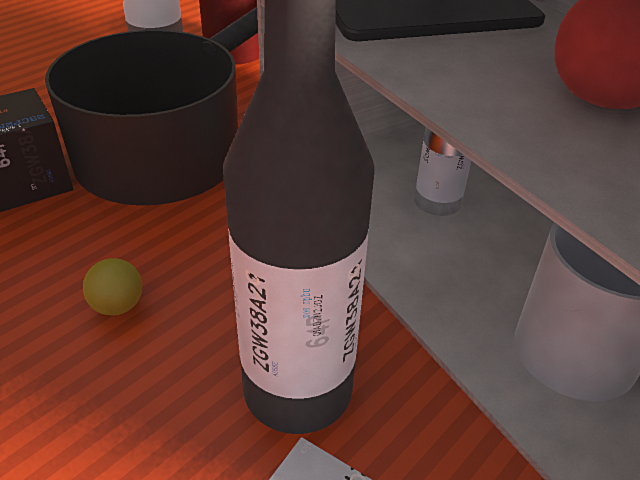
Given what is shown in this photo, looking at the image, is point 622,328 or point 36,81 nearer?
point 622,328

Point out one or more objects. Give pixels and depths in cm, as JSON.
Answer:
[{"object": "pot", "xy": [146, 85], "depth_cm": 68.3}]

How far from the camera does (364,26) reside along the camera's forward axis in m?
0.451

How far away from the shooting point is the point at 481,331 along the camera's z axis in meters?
0.477

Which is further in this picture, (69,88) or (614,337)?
(69,88)

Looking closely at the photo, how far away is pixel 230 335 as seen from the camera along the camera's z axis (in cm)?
47.6

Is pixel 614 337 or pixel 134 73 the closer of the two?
pixel 614 337

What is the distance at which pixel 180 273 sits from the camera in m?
0.523

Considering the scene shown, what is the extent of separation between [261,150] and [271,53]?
43mm

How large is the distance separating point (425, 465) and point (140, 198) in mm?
343

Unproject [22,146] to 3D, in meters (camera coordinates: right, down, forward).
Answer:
(-0.256, -0.081, 0.550)

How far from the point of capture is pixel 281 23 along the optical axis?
258 millimetres

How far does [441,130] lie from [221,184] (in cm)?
29.7

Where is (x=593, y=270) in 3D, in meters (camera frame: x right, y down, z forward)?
(0.200, 0.022, 0.466)

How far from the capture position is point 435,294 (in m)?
0.504

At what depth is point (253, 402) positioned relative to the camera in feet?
1.359

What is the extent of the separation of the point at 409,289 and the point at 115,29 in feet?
1.970

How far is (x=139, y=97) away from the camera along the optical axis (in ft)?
2.258
